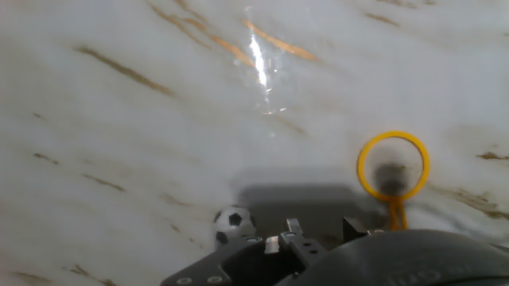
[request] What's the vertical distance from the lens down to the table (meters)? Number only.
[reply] 0.305
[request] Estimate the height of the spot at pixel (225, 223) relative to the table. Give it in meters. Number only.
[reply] 0.032
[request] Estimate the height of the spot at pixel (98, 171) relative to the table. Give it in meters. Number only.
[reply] 0.000
